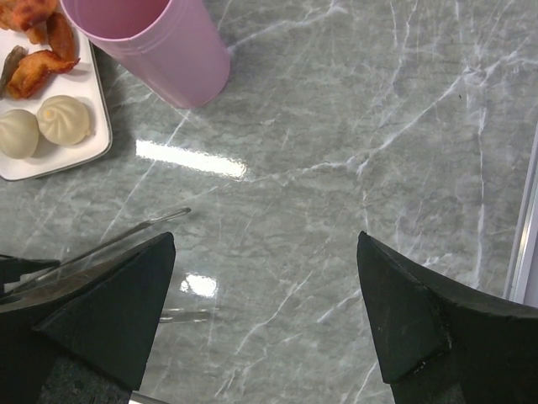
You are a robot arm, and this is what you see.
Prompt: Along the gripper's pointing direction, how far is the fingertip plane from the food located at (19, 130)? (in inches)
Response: 9

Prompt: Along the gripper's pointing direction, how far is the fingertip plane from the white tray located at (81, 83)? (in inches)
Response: 12

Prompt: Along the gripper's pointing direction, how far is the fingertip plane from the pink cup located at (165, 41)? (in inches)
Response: 8

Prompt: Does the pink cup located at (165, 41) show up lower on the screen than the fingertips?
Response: no

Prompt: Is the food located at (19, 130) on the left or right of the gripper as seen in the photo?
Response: left

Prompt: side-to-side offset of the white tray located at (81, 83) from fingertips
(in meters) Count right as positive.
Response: -0.24

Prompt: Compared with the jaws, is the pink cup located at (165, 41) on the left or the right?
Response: left

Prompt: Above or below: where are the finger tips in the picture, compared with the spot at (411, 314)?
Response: above

